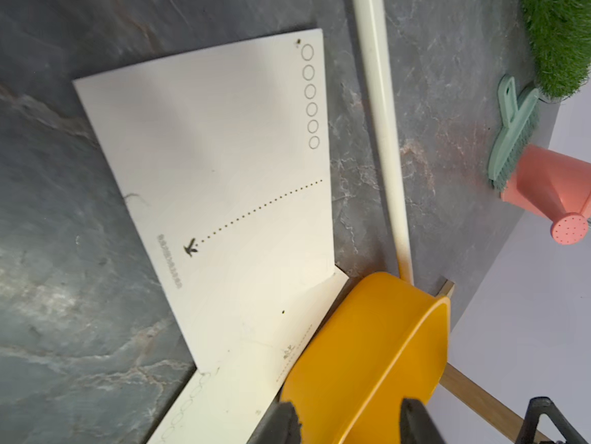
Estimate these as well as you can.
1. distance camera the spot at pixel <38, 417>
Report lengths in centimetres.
The depth is 14.8cm.
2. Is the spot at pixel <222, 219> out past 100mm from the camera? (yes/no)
yes
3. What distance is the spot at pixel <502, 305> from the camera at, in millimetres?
728mm from the camera.
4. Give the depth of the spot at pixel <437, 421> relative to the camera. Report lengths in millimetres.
Estimated at 690mm.
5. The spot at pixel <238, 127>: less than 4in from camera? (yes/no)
no
